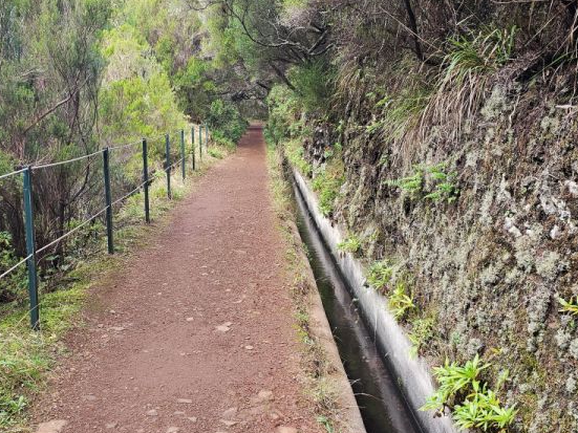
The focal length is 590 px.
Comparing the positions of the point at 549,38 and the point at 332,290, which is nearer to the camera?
the point at 549,38

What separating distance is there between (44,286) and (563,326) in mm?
5170

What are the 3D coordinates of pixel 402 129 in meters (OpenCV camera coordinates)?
(1.17, -0.91, 6.10)

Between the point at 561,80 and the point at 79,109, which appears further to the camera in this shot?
the point at 79,109

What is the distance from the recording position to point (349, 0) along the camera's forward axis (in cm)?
699

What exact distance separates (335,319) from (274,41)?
8.55 m

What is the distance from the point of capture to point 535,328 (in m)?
3.38

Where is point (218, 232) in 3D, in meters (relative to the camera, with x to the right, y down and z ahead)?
(-1.12, 0.25, 9.28)

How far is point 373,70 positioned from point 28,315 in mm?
5303

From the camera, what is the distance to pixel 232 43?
1560cm

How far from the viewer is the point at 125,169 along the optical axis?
10450 millimetres

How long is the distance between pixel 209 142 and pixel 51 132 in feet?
49.3

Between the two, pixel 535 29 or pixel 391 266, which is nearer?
pixel 535 29

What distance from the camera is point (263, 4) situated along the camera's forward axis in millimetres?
13381

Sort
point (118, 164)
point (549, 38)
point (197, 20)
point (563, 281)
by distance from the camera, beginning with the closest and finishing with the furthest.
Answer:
point (563, 281) < point (549, 38) < point (118, 164) < point (197, 20)

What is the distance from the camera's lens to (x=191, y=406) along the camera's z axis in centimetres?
413

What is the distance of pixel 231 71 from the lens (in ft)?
80.7

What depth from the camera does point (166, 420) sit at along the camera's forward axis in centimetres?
393

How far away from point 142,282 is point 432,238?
335 centimetres

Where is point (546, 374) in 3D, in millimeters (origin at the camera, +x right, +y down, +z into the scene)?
(1389, 856, 3216)

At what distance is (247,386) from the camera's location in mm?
4442

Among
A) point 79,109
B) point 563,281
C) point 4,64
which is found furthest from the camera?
point 79,109

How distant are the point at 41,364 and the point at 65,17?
4.46 meters
